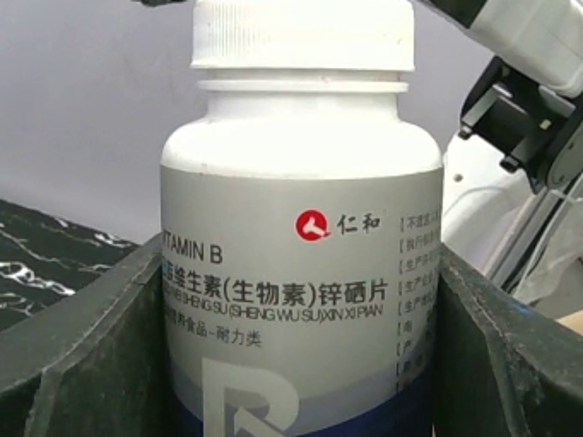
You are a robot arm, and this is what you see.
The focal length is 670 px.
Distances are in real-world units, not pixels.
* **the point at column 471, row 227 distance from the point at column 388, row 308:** 424 millimetres.
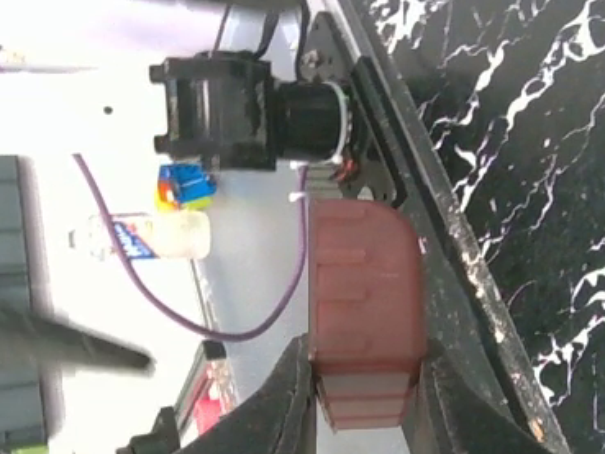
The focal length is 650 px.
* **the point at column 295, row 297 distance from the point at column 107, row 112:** 285 millimetres.
